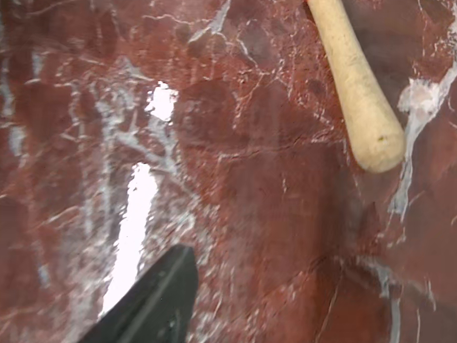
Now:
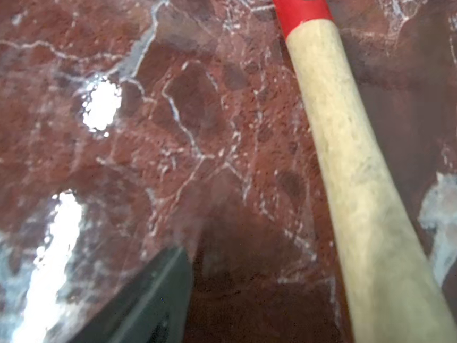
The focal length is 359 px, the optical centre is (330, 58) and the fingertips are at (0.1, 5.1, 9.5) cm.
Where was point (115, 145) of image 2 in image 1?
[213, 69]
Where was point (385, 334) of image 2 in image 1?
[360, 126]
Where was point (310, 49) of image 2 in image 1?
[320, 2]
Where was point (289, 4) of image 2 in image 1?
out of view
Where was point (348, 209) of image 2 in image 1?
[343, 78]
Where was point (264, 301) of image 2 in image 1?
[304, 152]
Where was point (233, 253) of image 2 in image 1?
[285, 126]
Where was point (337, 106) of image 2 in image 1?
[337, 30]
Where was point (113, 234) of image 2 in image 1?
[217, 116]
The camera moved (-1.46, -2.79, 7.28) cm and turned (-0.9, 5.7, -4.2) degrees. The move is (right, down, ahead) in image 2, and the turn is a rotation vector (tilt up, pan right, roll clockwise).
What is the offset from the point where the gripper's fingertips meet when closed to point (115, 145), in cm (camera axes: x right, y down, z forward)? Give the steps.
In image 1: (213, 69)
Lens distortion: small
Without the rotation = (213, 69) rotated by (0.9, -5.7, 4.2) degrees = (172, 53)
Parallax in y = 53 − 145 = -92 px
Pixels from centre = 53 − 58 = -5 px
Depth = (focal length × move down − pixels from centre × move ahead) ÷ parallax = (359 × (-2.79) − (-5) × 7.28) ÷ (-92) = (-1001.61 − (-36.4)) ÷ (-92) = -965.21 ÷ (-92) = 10.5 cm
Right of the camera = (x − centre x) × depth ÷ focal length = (115 − 330) × 10.5 ÷ 359 = -6.3 cm
Down from the camera = (y − centre y) × depth ÷ focal length = (145 − 58) × 10.5 ÷ 359 = 2.5 cm
From the fingertips = (right, down, depth) − fingertips = (-6.3, 2.5, 10.5) − (0.1, 5.1, 9.5) = (-6.4, -2.6, 1.0) cm
Is that point where the fingertips would close? no
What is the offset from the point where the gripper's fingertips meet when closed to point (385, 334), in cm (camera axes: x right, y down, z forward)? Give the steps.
In image 1: (360, 126)
Lens distortion: small
Without the rotation = (360, 126) rotated by (0.9, -5.7, 4.2) degrees = (319, 121)
Parallax in y = 121 − 334 = -213 px
Pixels from centre = 121 − 58 = 63 px
Depth = (focal length × move down − pixels from centre × move ahead) ÷ parallax = (359 × (-2.79) − 63 × 7.28) ÷ (-213) = (-1001.61 − 458.64) ÷ (-213) = -1460.25 ÷ (-213) = 6.9 cm
Right of the camera ≈ 1.1 cm
Down from the camera ≈ 4.9 cm
From the fingertips = (right, down, depth) − fingertips = (1.1, 4.9, 6.9) − (0.1, 5.1, 9.5) = (1.0, -0.2, -2.6) cm
Is that point where the fingertips would close? maybe
